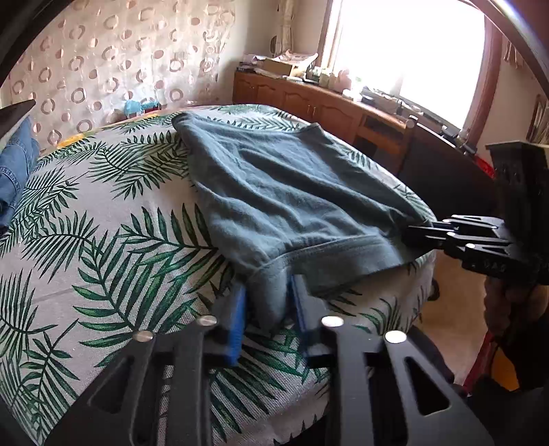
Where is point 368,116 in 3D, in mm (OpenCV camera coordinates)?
(621, -719, 1080)

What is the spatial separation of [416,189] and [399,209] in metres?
0.672

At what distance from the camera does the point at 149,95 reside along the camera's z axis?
1427mm

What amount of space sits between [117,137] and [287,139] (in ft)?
0.934

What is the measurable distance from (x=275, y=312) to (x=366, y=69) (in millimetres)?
2043

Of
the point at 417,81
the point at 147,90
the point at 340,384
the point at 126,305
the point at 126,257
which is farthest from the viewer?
the point at 147,90

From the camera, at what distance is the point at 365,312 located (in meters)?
0.130

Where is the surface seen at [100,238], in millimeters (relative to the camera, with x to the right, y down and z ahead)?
(-139, 6, 135)

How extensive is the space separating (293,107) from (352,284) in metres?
1.707

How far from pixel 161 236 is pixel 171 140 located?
0.617 ft

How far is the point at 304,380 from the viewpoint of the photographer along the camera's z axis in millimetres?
94

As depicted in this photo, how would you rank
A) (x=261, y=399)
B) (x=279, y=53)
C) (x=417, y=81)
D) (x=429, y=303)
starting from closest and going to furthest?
(x=261, y=399) → (x=429, y=303) → (x=417, y=81) → (x=279, y=53)

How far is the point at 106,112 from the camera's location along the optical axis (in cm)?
124.2

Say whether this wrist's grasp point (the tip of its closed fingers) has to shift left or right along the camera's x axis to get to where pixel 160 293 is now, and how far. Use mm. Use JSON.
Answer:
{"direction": "left", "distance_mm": 68}

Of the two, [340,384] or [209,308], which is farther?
[209,308]

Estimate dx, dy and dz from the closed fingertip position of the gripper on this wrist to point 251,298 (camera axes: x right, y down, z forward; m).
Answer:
(-0.009, 0.001, -0.020)

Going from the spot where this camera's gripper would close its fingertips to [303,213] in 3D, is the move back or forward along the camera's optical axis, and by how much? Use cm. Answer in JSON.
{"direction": "forward", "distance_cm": 4.0}

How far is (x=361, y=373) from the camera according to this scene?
4.9 centimetres

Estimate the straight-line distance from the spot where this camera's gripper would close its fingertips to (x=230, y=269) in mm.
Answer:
29

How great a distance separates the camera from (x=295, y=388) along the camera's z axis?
0.298 feet

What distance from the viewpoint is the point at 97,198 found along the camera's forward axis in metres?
0.165

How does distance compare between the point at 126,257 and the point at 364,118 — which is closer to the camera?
the point at 126,257

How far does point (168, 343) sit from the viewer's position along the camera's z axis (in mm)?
65

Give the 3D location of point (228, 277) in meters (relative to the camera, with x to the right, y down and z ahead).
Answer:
(-0.026, 0.030, 0.135)

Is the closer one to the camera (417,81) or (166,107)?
(417,81)

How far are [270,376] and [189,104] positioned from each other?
223.4cm

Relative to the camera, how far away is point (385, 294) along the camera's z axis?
0.143 m
